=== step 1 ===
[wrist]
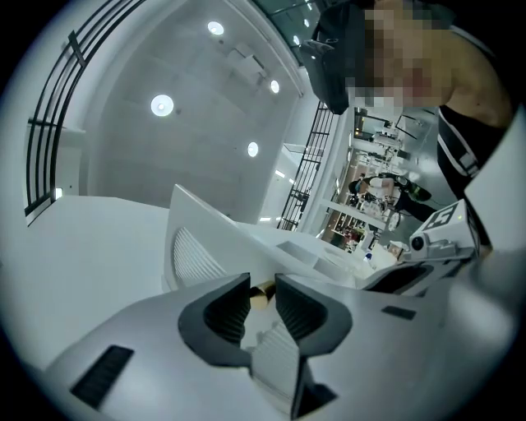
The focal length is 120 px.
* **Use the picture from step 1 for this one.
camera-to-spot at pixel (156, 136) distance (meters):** 2.65
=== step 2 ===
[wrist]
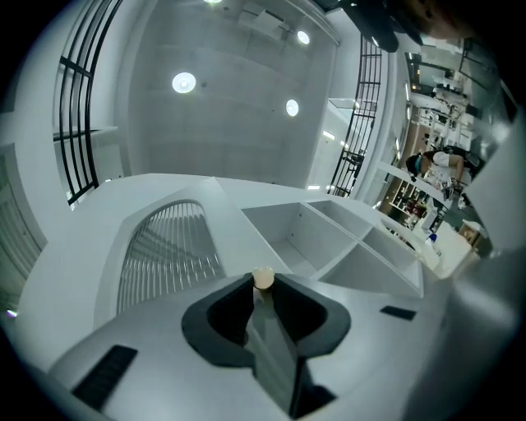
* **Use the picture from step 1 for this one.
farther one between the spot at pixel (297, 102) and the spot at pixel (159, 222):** spot at pixel (297, 102)
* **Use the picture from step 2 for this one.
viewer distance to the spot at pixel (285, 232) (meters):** 0.66
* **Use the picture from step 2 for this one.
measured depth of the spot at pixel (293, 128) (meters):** 4.68
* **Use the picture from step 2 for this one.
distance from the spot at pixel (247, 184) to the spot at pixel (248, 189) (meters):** 0.22
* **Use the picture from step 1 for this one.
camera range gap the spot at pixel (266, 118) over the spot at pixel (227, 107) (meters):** 1.23
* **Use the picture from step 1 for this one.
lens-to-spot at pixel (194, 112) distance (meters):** 3.13
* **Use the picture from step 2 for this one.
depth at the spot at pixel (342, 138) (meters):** 5.42
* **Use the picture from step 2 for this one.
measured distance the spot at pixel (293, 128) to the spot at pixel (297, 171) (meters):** 2.05
